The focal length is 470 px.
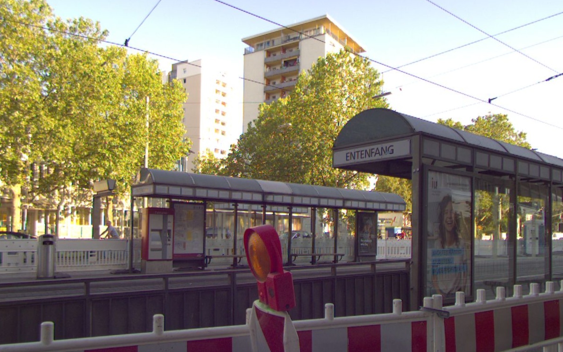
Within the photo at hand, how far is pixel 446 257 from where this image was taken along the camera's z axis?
6.89m

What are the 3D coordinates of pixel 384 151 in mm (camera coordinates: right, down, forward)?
(1484, -327, 6935)

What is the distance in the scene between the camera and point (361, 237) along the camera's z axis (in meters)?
21.0

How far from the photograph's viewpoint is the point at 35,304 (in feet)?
27.2

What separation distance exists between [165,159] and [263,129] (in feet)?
58.8

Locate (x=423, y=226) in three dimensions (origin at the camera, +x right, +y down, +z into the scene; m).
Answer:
(1.96, 0.68, 6.57)

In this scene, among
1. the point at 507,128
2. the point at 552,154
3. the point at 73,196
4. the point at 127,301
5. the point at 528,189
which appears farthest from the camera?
the point at 507,128

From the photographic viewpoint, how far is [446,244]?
692 cm

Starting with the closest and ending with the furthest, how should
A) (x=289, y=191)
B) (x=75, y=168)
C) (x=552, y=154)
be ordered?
(x=552, y=154)
(x=289, y=191)
(x=75, y=168)

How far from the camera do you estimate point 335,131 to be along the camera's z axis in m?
7.62

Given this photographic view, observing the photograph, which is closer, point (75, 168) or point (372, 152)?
point (372, 152)

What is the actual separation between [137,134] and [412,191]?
93.8 feet

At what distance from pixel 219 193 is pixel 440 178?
28.5ft

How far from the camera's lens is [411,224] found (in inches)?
254

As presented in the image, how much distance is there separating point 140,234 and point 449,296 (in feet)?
32.7

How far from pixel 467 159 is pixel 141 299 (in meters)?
6.53

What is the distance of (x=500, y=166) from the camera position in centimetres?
805

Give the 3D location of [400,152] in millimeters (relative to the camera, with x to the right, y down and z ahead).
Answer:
(1665, -302, 6733)

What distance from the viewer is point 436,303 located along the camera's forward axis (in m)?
6.62

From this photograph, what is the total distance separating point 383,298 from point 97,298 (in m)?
6.16

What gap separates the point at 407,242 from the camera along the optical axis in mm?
6439

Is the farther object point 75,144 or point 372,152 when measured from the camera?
point 75,144

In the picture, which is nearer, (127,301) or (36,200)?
(127,301)
